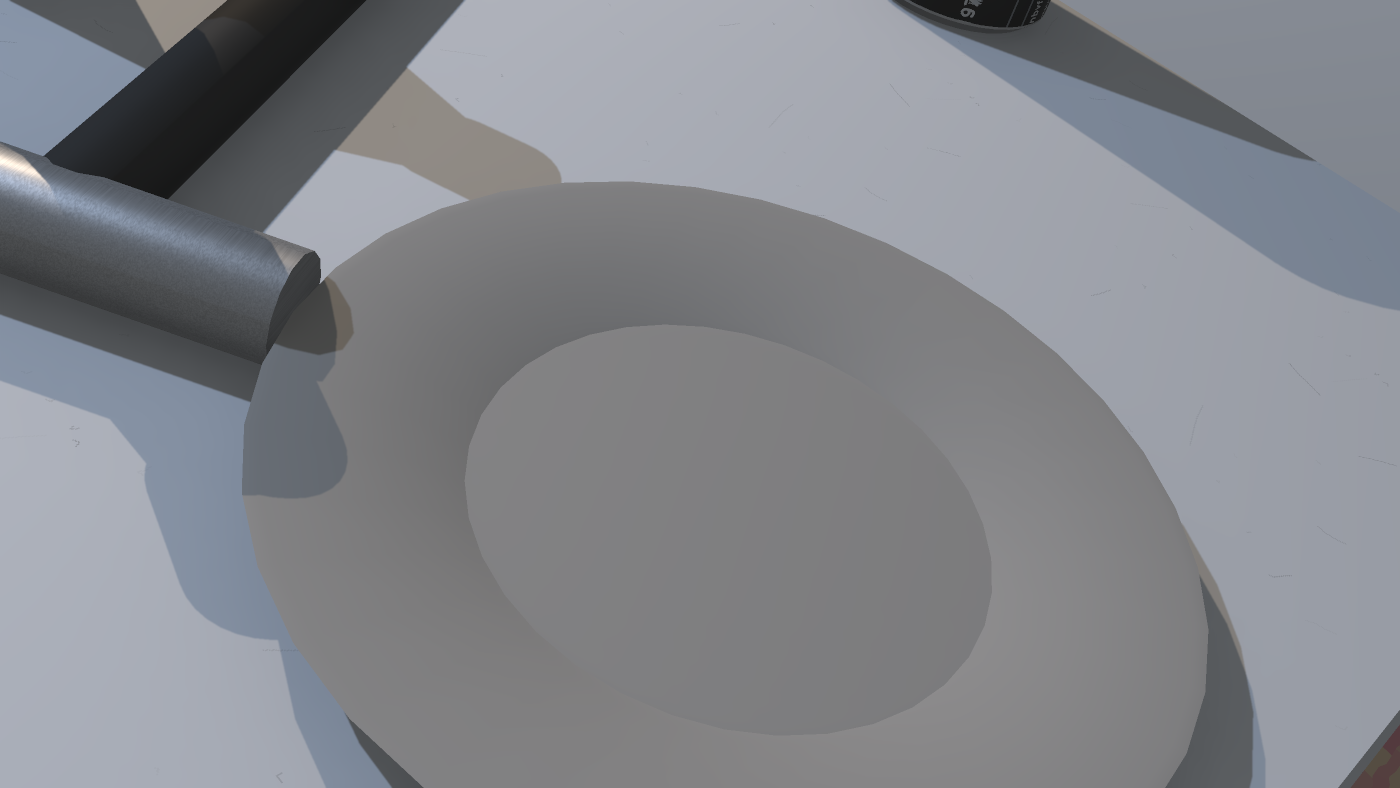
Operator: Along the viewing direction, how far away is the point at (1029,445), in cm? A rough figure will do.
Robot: 34
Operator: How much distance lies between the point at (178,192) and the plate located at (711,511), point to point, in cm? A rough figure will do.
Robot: 15
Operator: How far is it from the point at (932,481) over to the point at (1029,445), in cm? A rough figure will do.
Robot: 3
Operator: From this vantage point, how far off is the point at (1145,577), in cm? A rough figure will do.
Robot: 31
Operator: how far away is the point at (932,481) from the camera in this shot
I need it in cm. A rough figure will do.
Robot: 33
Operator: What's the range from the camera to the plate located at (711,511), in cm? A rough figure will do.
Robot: 31
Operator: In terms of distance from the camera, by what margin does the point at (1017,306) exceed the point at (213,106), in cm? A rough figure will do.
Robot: 6
